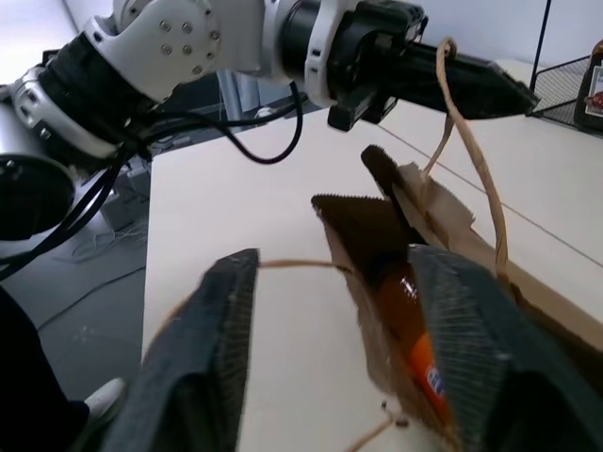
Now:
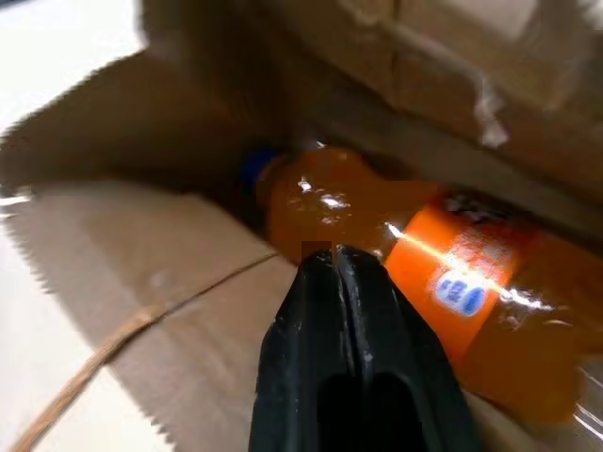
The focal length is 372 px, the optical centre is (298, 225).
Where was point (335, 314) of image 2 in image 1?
on the gripper
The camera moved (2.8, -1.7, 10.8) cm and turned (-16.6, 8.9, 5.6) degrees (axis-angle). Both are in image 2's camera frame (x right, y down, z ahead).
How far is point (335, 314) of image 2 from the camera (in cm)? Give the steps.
Match in image 1: it moves with the camera, so can't triangulate
Depth ≈ 6.6 cm
